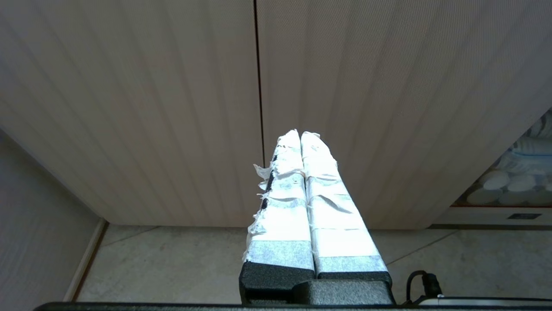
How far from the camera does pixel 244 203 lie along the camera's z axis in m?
0.60

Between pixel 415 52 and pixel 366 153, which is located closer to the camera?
pixel 415 52

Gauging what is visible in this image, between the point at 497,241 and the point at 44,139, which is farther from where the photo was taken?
the point at 497,241

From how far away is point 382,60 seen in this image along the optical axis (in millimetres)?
321

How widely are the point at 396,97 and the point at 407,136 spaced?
0.281 feet

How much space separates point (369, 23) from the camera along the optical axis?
0.942 ft

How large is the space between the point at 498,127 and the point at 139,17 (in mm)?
491

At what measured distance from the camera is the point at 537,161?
561 mm

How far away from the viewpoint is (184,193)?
0.57 meters

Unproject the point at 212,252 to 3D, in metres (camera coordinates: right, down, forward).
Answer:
(-0.161, 0.238, 0.708)

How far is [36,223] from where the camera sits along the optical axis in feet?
1.78

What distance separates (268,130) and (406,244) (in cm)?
53.9

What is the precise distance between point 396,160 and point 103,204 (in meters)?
0.62

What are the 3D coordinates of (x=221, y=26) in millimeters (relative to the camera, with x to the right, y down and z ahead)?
(-56, -138, 291)

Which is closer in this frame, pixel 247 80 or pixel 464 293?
pixel 247 80

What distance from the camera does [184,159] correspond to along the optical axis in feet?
1.57

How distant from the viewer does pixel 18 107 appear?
1.286 feet
